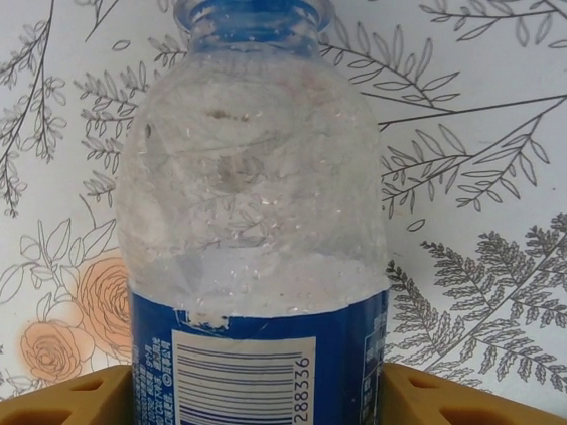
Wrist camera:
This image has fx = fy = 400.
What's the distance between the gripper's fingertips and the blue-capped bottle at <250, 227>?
About 0.046 m.
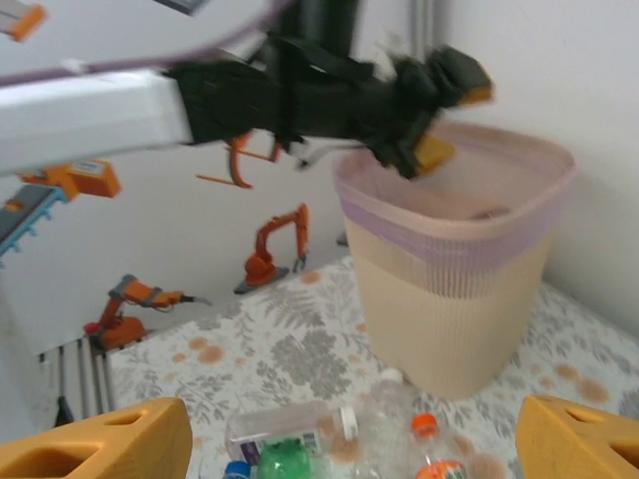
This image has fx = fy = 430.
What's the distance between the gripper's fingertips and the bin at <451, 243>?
About 0.344 m.
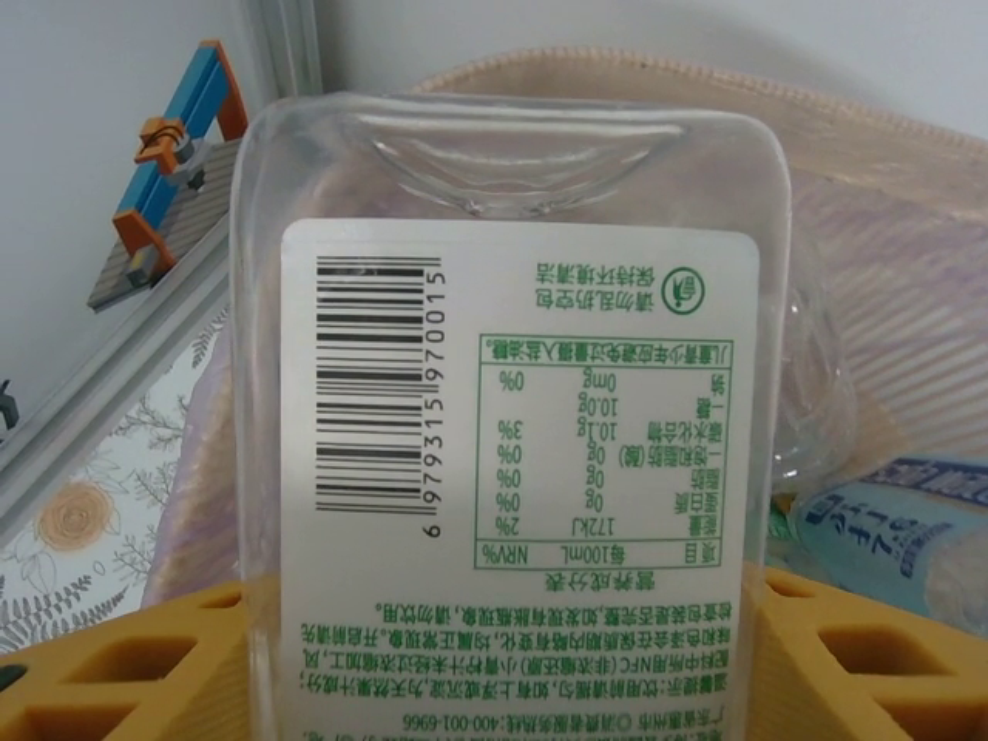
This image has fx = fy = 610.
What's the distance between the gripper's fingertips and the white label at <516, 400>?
About 0.042 m.
